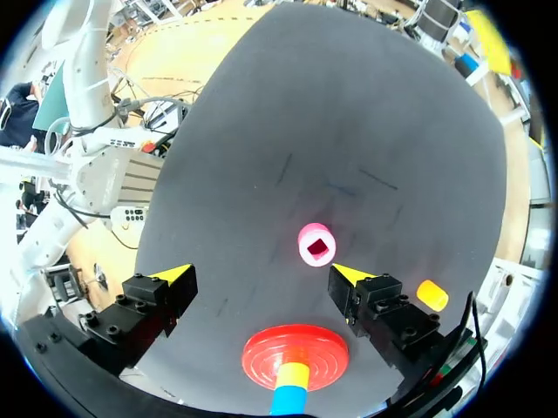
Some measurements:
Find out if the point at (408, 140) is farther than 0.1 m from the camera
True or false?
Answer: True.
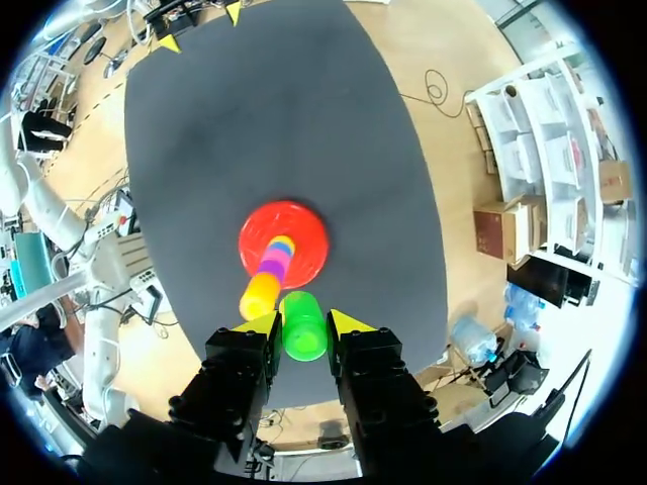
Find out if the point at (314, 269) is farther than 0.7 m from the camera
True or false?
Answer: False.
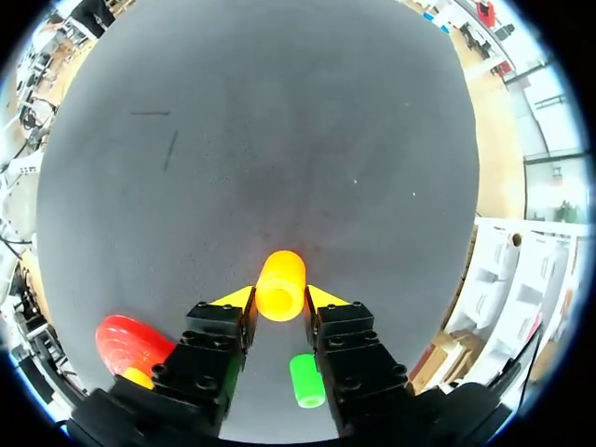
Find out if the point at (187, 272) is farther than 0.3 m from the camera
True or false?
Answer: False.
